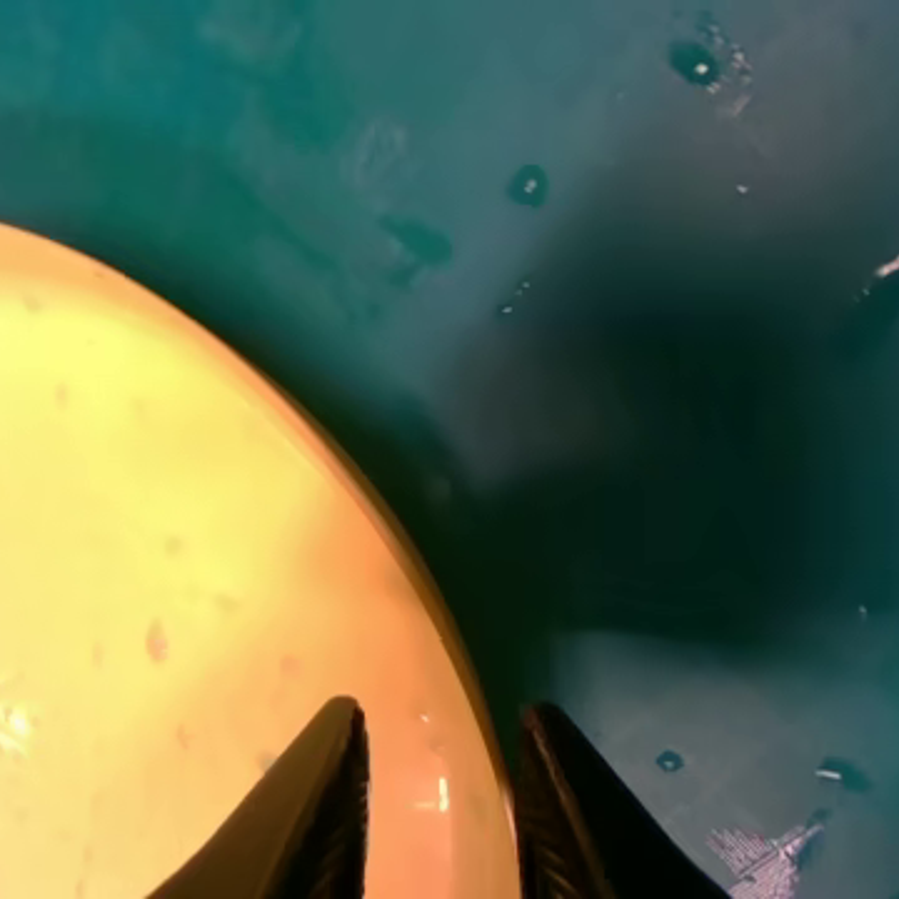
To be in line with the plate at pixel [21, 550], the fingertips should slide 0.07 m to the left.
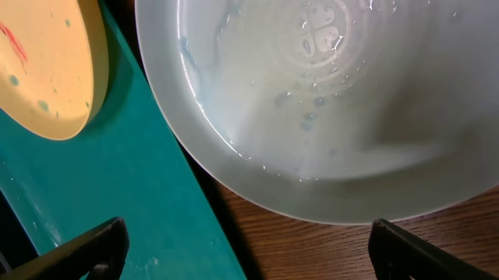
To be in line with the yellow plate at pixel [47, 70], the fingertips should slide 0.17 m to the left.
